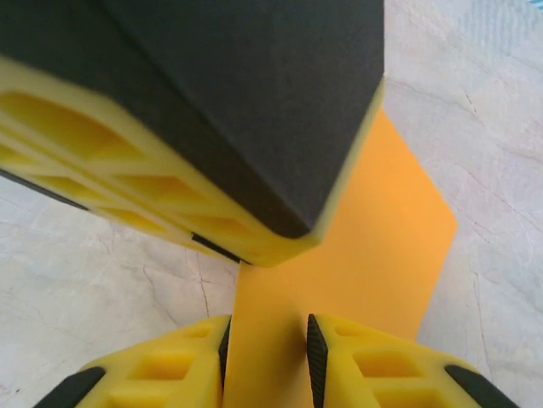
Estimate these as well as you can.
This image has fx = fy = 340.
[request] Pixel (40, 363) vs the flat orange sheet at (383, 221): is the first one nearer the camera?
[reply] Yes.
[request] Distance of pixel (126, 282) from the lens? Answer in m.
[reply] 0.118 metres.
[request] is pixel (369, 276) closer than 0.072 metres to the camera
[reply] No.
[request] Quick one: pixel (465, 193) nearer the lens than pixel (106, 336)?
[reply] No.
